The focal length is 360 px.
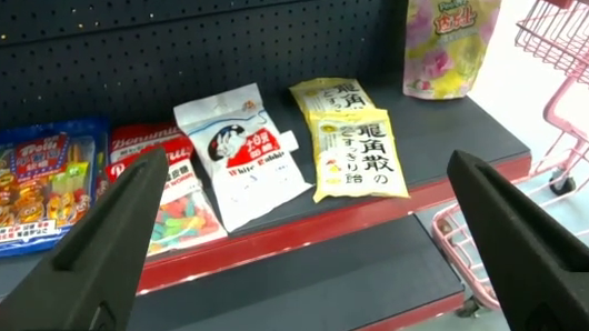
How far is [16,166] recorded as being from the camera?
0.515 m

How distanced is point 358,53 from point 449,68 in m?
0.165

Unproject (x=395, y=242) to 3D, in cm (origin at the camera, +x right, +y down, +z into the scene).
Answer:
(25.1, 19.4, 91.3)

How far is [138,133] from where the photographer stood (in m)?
0.598

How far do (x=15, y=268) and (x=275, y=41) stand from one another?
0.501 meters

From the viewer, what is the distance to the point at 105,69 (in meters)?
0.563

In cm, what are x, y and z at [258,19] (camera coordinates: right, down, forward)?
(-5.9, -23.7, 59.9)

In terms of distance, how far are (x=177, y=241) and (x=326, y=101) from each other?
35.2cm

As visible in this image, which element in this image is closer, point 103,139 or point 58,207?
point 58,207

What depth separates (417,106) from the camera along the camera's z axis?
27.11 inches

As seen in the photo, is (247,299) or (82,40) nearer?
(82,40)

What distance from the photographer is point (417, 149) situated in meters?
0.603

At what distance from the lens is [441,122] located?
2.162 feet

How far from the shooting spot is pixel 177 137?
22.41 inches

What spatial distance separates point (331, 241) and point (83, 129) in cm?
60.2

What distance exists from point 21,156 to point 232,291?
494 millimetres

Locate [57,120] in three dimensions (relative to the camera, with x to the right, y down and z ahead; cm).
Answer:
(-38.7, -7.3, 58.6)

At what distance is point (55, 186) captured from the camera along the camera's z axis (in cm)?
49.1

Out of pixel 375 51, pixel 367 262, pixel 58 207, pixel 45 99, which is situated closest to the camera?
pixel 58 207

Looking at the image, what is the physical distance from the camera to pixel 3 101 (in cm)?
54.1

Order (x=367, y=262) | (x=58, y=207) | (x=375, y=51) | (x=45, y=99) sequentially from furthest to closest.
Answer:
(x=367, y=262) > (x=375, y=51) > (x=45, y=99) > (x=58, y=207)

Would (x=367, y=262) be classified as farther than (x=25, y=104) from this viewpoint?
Yes

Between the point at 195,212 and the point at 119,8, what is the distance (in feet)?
1.023
